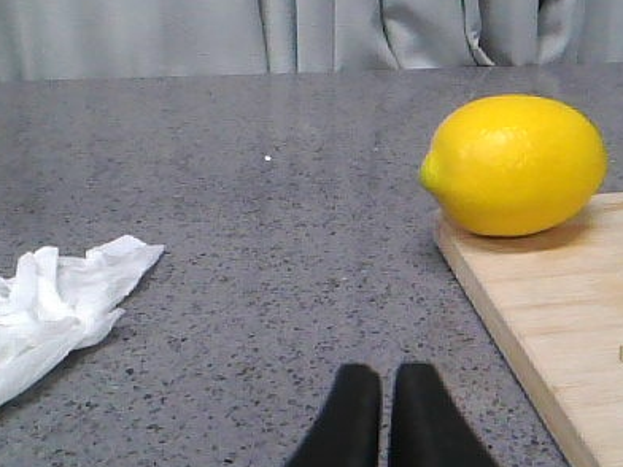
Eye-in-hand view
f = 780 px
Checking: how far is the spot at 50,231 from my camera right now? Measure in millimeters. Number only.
417
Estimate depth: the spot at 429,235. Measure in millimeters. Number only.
404
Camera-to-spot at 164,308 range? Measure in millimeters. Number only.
348
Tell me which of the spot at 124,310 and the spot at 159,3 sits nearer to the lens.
spot at 124,310
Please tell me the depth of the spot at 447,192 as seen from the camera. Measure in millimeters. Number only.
338
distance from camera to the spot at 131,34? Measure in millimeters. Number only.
663
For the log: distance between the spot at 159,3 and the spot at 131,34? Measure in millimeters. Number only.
36
